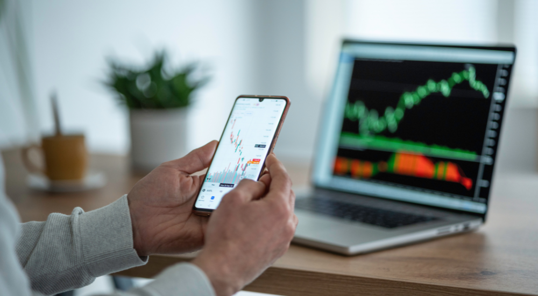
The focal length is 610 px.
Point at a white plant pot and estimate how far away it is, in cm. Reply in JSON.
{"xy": [157, 136], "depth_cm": 116.1}
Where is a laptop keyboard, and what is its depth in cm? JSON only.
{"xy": [361, 212], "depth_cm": 89.4}
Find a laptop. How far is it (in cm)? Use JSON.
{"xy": [404, 145], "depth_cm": 96.0}
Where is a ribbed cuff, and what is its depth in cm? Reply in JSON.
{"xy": [108, 239], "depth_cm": 70.4}
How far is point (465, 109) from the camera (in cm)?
89.2
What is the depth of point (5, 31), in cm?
143.4
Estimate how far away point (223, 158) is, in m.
0.77
